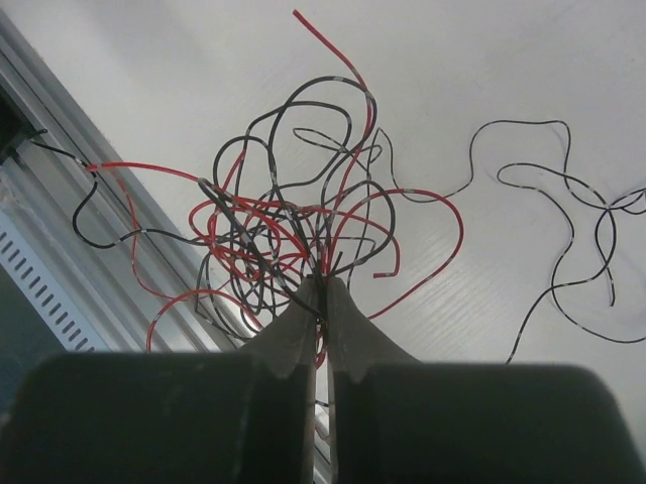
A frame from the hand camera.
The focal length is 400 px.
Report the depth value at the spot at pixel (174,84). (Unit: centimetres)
35.3 centimetres

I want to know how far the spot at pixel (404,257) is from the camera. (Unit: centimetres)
33.2 centimetres

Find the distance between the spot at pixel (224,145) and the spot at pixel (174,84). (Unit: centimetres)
7.3 centimetres

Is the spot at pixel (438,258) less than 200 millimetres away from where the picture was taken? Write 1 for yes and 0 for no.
0

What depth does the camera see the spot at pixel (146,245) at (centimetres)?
36.5 centimetres

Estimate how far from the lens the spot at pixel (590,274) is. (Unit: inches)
12.4 inches

